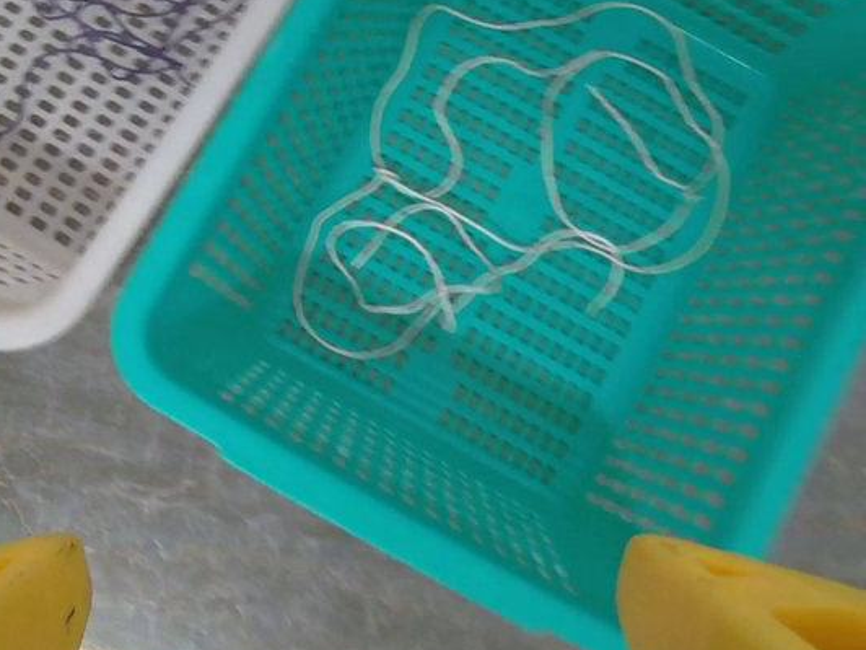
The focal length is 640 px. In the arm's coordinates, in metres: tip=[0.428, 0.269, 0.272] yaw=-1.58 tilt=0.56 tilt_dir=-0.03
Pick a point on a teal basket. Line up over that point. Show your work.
Teal basket: pixel (313, 476)
Going straight down, the gripper lands at: (346, 455)
Gap right in the picture: about -0.013 m
Gap up in the picture: about -0.005 m
Picture right, in the arm's axes = (cos(yaw), sin(yaw)) = (cos(-1.58), sin(-1.58)) = (-0.009, -1.000)
Picture up, in the arm's axes = (-sin(yaw), cos(yaw)) = (1.000, -0.009)
Move = gap right * picture right + gap up * picture up = -0.013 * (-0.009, -1.000) + (-0.005) * (1.000, -0.009) = (-0.005, 0.013) m
Goal = tip + move = (0.428, 0.269) + (-0.005, 0.013) = (0.423, 0.282) m
Length of the move = sqrt((-0.005)^2 + 0.013^2) = 0.014 m
Lined up to begin with (within 0.02 m)? 0.014 < 0.02, so yes
